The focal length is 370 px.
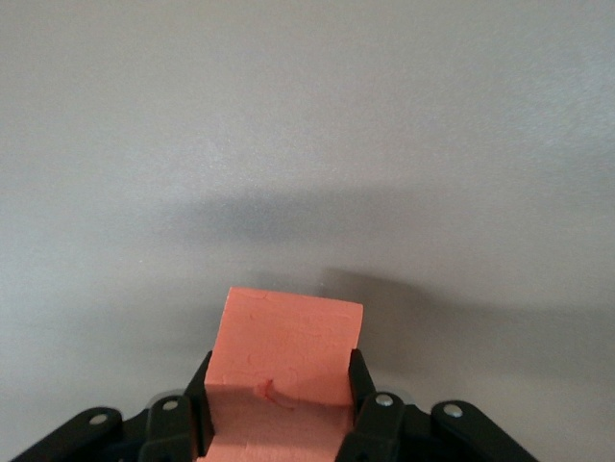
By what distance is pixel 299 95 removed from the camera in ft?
0.692

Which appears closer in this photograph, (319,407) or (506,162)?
(319,407)

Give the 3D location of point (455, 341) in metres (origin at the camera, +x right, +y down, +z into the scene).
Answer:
(0.080, 0.060, 0.203)

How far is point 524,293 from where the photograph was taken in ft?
0.617

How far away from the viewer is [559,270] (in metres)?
0.181

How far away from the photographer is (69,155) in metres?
0.277

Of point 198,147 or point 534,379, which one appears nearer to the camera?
point 534,379

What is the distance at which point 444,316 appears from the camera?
8.00 inches

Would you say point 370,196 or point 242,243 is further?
point 242,243

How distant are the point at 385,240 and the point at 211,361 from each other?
0.112 meters

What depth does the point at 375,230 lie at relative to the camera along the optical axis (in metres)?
0.208

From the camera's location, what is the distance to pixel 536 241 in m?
0.183

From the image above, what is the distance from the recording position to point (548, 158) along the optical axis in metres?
0.175

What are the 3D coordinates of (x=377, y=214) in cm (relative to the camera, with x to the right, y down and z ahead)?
(3.7, -1.0, 20.6)

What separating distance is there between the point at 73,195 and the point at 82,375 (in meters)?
0.152

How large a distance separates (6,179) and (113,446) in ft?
0.995

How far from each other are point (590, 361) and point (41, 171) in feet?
1.256
